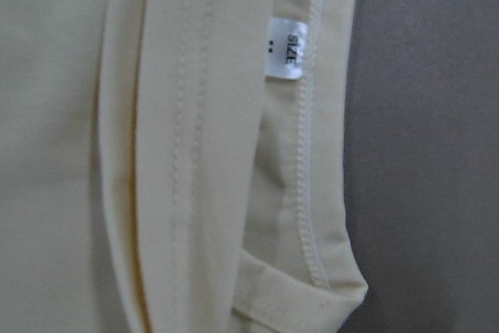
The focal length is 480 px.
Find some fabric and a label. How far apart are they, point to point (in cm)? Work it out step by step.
Fabric: at (131, 124), depth ≈ 14.7 cm
Label: at (285, 46), depth ≈ 15.9 cm
Offset across the image ≈ 5.5 cm
Depth offset = 15.9 - 14.7 = 1.2 cm
Distance = √(offset across the image² + depth offset²) = √(5.5² + 1.2²) = 5.6 cm
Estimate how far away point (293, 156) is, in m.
0.157
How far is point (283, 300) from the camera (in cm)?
15.3
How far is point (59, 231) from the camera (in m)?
0.144
